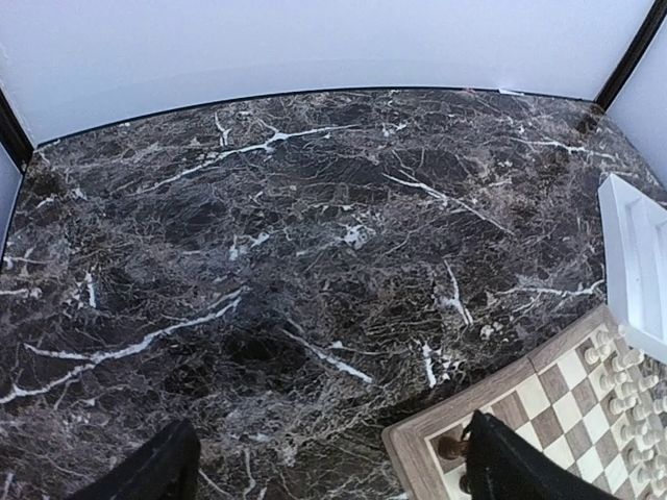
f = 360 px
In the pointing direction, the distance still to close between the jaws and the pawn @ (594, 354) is 14.3 cm.
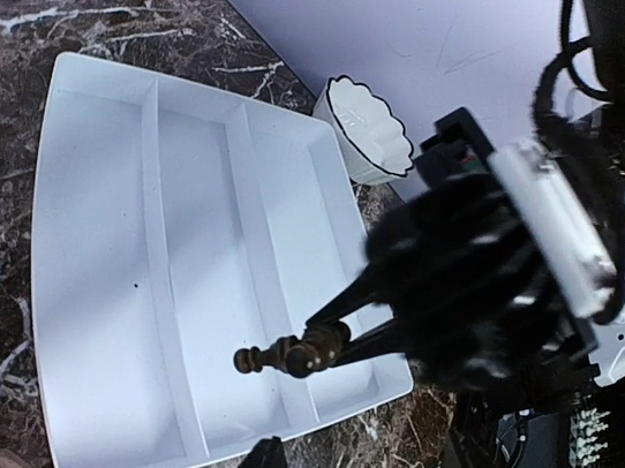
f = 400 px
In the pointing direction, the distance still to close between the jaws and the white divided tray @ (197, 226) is 19.0 cm.
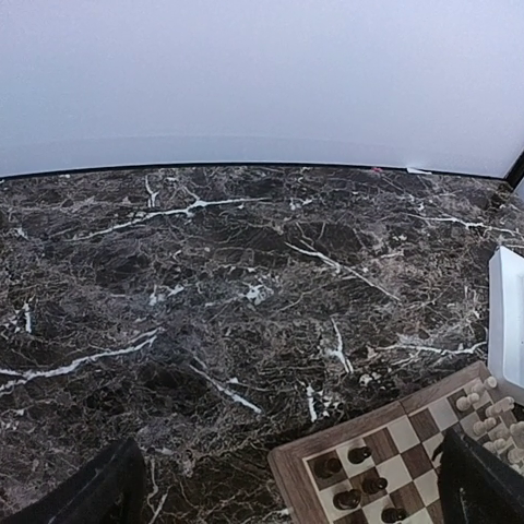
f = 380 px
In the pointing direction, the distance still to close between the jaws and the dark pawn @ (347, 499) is 10.3 cm.
